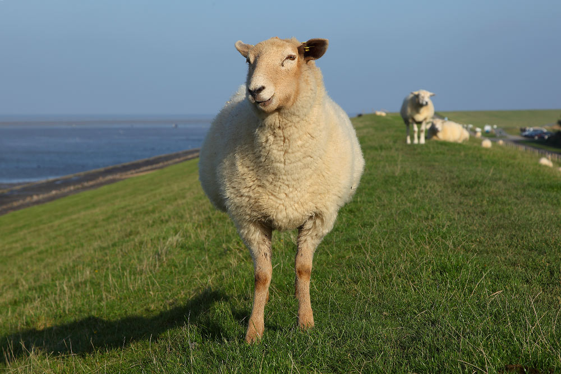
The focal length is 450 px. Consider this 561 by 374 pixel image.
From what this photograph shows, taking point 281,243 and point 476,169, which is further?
point 476,169

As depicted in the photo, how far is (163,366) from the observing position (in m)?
3.80

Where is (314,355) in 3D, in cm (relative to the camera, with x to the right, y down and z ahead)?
(25, 125, 329)

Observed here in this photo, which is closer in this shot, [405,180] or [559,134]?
[405,180]

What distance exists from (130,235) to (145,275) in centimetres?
590

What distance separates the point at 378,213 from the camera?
739cm

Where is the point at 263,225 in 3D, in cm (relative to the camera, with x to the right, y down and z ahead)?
(-16, 38, 433)

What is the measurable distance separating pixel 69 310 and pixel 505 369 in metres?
7.25

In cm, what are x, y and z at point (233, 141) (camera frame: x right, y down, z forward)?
(-47, -46, 449)

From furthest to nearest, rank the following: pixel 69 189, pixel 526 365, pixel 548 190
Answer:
pixel 69 189, pixel 548 190, pixel 526 365

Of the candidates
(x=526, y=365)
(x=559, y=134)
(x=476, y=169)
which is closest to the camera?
(x=526, y=365)

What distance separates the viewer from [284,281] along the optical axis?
535cm

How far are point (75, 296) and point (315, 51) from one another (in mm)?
6883

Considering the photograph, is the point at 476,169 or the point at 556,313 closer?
the point at 556,313

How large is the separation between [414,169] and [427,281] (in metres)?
7.09

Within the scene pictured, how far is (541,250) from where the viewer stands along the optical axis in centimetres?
524

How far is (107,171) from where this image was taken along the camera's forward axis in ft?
167

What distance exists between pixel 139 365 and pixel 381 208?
4842 mm

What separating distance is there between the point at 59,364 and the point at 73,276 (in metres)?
5.15

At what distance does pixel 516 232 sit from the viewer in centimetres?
593

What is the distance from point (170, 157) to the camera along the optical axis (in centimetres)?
6372

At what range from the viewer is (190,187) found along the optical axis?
2158 centimetres

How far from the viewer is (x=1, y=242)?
21.0 meters
